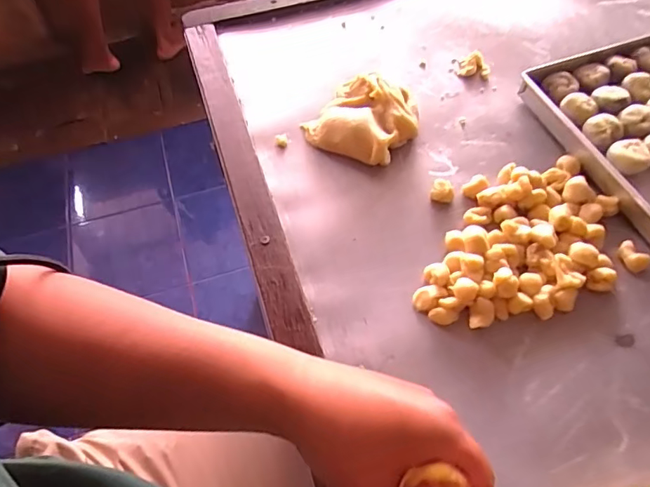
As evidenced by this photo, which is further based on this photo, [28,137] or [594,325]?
[28,137]

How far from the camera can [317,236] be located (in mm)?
481

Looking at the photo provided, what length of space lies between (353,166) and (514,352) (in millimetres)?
247

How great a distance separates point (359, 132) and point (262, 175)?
11.1 cm

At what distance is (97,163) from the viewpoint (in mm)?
1499

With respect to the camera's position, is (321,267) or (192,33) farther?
(192,33)

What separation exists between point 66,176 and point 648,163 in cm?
151.2

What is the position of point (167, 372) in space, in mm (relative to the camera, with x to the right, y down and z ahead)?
(-93, 76, 288)

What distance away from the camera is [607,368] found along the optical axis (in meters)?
0.41

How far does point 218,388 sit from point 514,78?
1.674ft

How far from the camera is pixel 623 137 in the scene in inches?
20.22

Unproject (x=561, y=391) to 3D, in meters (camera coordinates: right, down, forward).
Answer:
(0.191, 0.120, 0.397)

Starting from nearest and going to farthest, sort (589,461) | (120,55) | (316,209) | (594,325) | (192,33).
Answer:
(589,461)
(594,325)
(316,209)
(192,33)
(120,55)

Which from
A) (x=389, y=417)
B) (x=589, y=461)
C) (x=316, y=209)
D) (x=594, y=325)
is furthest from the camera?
(x=316, y=209)

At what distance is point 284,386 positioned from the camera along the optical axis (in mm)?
271

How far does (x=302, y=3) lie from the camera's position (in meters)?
0.70

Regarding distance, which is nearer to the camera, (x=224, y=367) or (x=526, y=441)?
(x=224, y=367)

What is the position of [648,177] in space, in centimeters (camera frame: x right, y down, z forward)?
(32.6, -6.6, 49.4)

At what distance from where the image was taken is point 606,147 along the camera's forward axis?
1.686 feet

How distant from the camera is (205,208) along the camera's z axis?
145.8cm

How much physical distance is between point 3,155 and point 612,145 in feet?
5.36

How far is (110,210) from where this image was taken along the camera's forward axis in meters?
1.43

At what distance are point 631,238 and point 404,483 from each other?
1.124 feet
